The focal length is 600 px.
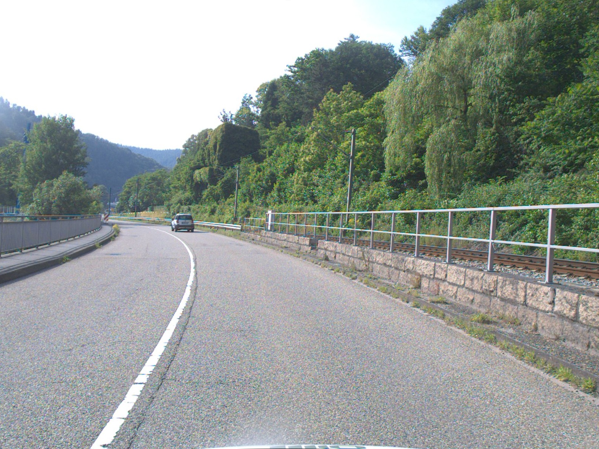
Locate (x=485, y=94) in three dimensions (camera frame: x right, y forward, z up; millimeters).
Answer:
(10232, 33409, 6800)

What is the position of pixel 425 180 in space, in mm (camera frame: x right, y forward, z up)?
(8470, 40868, 2806)

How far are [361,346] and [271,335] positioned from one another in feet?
4.40

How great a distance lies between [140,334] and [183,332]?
57cm

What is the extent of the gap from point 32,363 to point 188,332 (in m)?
2.24

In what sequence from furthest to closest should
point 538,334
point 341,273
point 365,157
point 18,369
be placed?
point 365,157
point 341,273
point 538,334
point 18,369

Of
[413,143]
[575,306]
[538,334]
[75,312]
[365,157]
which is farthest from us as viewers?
[365,157]

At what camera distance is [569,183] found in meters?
21.0

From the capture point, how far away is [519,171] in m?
29.3

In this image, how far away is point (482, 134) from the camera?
32500mm

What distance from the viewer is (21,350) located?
697 centimetres

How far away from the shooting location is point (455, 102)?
34451 millimetres

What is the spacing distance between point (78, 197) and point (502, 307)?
68.4 m

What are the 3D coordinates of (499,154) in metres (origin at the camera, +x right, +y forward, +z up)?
(12.88, 39.23, 4.31)

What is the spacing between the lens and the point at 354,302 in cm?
1147

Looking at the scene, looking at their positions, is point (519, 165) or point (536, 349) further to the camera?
point (519, 165)

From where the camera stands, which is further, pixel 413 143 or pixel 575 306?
pixel 413 143

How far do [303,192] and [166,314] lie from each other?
5424 cm

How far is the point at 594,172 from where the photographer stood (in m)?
23.1

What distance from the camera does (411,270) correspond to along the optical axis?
1349 centimetres

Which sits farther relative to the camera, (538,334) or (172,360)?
(538,334)

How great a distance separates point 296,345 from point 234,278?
8185 millimetres

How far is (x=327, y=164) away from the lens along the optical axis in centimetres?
6087
